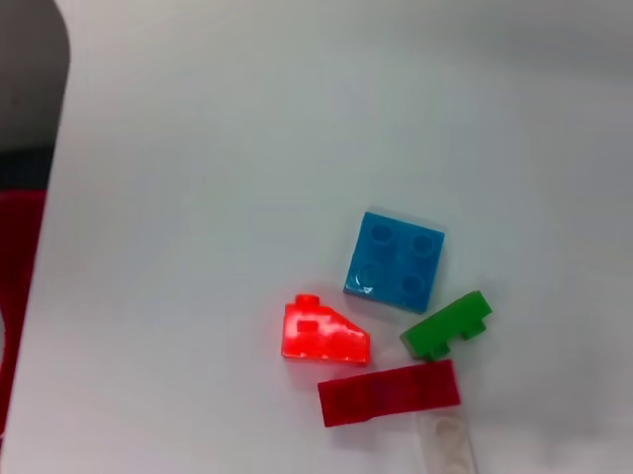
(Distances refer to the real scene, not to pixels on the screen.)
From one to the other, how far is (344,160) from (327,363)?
81 millimetres

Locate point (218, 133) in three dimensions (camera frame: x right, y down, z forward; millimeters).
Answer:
(-43, -44, 245)

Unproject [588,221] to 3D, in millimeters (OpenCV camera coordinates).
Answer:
(105, -7, 237)

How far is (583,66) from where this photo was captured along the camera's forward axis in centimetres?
25.2

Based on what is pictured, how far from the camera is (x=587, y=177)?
24.1 centimetres

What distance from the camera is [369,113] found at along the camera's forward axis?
247mm

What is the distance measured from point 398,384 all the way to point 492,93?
0.412 feet

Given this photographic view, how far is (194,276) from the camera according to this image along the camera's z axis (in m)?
0.23

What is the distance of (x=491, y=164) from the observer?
0.796ft

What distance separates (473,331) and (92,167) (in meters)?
0.16

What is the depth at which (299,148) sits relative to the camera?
0.800 ft

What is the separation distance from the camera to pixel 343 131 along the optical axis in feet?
0.81

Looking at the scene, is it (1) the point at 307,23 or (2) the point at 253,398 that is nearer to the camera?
(2) the point at 253,398

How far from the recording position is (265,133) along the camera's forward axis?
0.805 feet

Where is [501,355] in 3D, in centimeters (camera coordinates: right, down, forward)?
(6.7, 4.3, 22.6)

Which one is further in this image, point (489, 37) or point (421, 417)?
point (489, 37)

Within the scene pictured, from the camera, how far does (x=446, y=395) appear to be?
213 mm

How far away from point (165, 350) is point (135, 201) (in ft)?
0.20

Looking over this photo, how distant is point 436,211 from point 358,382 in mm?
74
